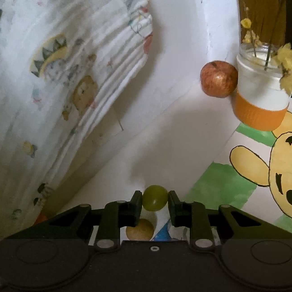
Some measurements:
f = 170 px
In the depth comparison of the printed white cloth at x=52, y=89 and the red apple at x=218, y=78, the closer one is the printed white cloth.
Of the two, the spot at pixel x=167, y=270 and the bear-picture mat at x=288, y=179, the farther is the bear-picture mat at x=288, y=179.
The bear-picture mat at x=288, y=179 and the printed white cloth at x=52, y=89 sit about 26 cm from each other.
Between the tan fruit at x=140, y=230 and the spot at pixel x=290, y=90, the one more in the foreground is the spot at pixel x=290, y=90.
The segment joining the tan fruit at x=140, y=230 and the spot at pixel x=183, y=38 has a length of 26 cm.
